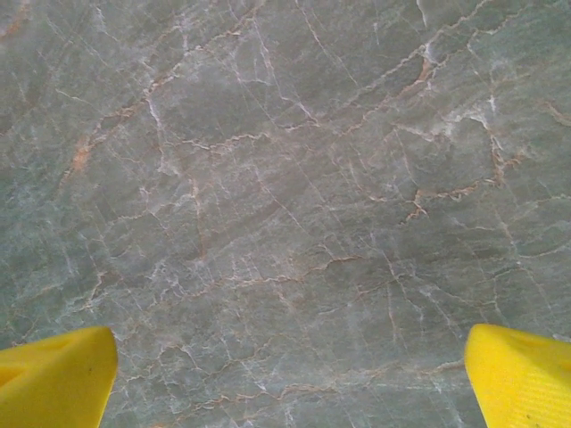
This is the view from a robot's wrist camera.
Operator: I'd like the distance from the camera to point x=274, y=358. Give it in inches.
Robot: Around 6.7 inches.
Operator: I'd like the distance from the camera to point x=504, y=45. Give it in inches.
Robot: Around 5.0 inches.
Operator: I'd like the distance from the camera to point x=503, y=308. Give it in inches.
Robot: Around 5.2 inches.
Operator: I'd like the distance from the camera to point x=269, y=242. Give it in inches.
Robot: Around 6.6 inches.
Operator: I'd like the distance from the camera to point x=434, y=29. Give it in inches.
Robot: Around 5.3 inches.
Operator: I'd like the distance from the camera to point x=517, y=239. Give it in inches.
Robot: Around 5.1 inches.
